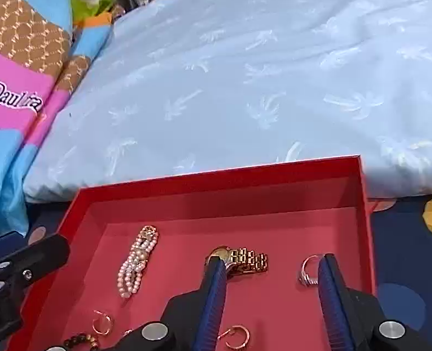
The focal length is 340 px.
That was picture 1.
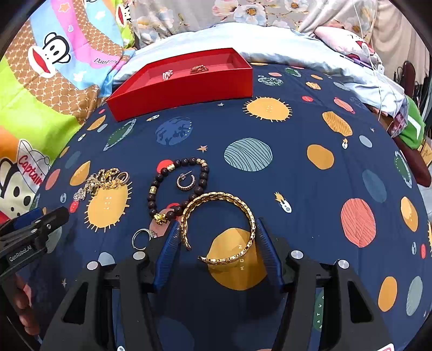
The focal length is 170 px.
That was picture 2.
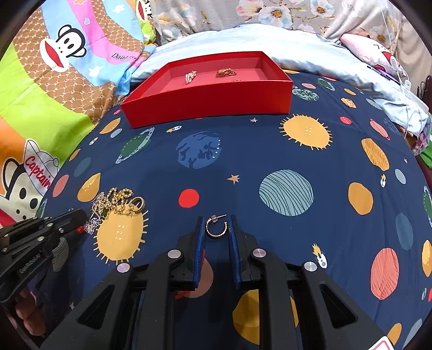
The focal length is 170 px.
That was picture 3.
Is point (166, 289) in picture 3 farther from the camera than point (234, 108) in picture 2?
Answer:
No.
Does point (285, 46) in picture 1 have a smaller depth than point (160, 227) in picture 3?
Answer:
No.
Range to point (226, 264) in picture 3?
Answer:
4.3 inches.
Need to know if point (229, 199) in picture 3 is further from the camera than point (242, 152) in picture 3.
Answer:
No.
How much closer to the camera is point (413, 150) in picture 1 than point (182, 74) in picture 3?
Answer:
6.1 inches.
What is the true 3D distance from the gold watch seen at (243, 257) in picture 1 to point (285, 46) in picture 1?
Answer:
10.6 inches.
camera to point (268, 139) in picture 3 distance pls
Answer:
6.9 inches.
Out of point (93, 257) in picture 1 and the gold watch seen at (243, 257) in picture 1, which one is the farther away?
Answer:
Point (93, 257) in picture 1.
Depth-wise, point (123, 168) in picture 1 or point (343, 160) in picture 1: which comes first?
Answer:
Point (343, 160) in picture 1.
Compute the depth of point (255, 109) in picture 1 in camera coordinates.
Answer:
12.0 inches.
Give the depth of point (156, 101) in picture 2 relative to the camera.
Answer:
9.0 inches.
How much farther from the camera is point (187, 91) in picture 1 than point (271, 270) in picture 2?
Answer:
11.8 inches.
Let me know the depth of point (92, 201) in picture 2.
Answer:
6.1 inches.
